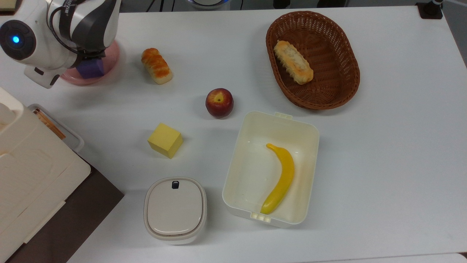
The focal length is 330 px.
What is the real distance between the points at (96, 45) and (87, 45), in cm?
1.7
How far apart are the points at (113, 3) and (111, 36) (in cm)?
6.3
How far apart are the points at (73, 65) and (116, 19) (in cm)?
21.2
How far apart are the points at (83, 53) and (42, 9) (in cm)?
21.5
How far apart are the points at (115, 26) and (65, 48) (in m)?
0.13
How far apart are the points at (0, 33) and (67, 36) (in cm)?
11.1
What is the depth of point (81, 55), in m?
0.81
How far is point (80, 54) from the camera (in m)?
0.80
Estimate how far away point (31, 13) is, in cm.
59.8
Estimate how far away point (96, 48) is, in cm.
66.3
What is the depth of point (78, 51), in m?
0.79
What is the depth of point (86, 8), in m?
0.62
